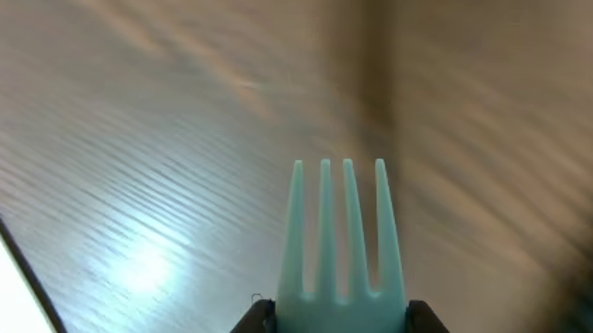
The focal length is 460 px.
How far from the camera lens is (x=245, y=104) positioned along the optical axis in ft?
0.714

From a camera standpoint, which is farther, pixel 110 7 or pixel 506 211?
pixel 506 211

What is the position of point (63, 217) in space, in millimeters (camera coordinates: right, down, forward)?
(-109, 24, 224)

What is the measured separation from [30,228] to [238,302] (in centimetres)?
10.4

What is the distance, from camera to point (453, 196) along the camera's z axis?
22.9 cm

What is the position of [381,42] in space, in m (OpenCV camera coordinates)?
(0.041, -0.059, 0.215)

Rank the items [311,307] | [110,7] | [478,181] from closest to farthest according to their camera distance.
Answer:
1. [311,307]
2. [110,7]
3. [478,181]

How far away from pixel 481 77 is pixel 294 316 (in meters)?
0.175

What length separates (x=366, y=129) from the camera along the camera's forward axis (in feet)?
0.728

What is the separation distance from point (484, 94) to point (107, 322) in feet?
0.718

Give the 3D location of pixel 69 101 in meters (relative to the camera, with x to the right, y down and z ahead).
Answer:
(-0.102, -0.029, 0.215)

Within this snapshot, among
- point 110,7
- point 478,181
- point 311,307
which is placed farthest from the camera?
point 478,181

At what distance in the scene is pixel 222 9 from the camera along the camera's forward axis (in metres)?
0.210

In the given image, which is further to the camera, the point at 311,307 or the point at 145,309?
the point at 145,309

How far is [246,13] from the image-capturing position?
21.1 cm

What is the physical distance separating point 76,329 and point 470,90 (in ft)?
0.747

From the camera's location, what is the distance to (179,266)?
0.754ft

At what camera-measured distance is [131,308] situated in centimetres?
23.3

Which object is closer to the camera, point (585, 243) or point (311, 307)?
point (311, 307)

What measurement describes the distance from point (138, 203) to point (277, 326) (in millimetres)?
151

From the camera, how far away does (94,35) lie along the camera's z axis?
21.0 centimetres

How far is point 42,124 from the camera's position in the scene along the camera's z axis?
8.51 inches

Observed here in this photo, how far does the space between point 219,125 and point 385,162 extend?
0.082 meters
